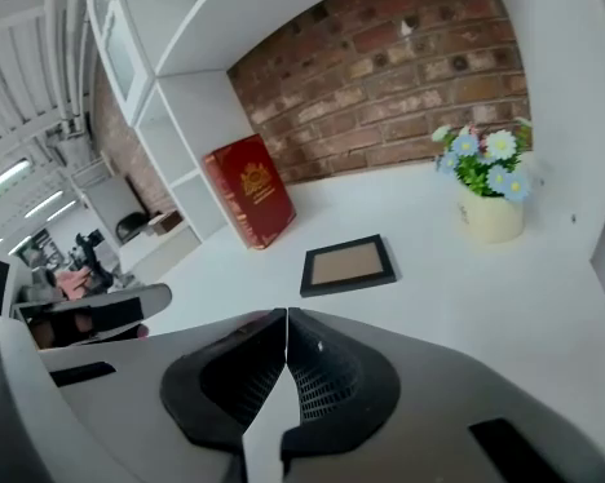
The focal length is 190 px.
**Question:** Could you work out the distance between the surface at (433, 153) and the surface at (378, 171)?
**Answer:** About 15 centimeters, straight-line.

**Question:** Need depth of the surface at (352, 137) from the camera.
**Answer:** The surface at (352, 137) sits about 49 centimeters away.

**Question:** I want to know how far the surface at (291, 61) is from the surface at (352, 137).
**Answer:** Approximately 28 centimeters.

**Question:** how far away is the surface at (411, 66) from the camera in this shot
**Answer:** Maybe 30 centimeters.

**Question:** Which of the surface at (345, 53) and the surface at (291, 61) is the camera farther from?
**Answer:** The surface at (291, 61) is the more distant one.

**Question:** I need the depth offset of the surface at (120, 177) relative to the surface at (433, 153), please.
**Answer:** Around 134 centimeters deeper.

